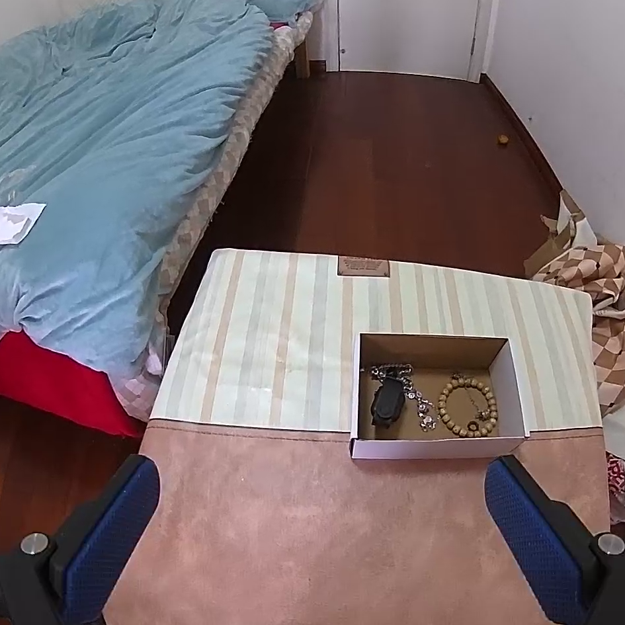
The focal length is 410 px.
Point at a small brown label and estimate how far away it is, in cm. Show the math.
Location: (364, 268)
Edges: (337, 265), (389, 268)
Span in pixels = sqrt((389 - 337)^2 + (268 - 265)^2) = 52 px
Actual span: about 7.6 cm
Depth = focal length * actual span / span in pixels = 410 * 7.6 / 52 = 59.9 cm
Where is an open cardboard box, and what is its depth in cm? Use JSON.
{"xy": [435, 451], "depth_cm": 39.6}
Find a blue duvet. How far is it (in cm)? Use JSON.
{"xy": [65, 182], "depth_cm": 47.4}
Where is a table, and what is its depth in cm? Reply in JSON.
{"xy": [317, 586], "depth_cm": 35.5}
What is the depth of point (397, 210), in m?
1.32
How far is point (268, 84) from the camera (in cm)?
105.8
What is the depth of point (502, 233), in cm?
125.6
